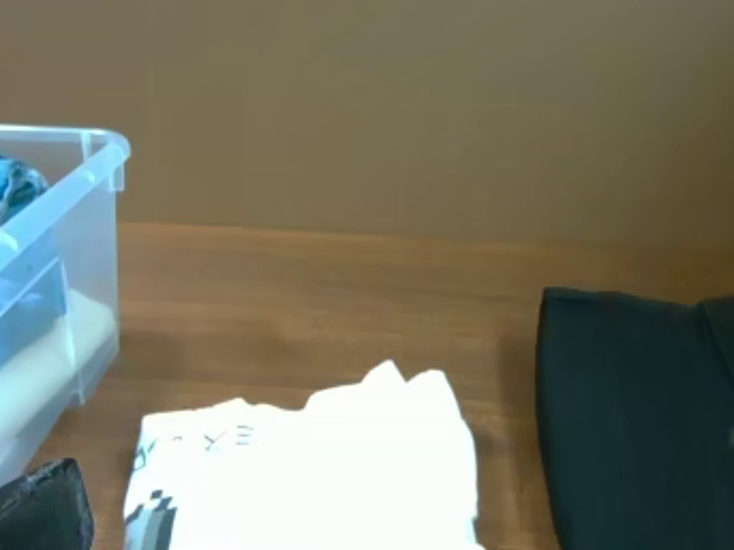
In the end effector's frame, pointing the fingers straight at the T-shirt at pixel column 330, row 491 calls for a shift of 5 cm left and 16 cm down.
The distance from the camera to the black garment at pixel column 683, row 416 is 35 cm.
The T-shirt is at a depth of 31 cm.
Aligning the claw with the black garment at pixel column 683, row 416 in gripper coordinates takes 12 cm right and 16 cm down.
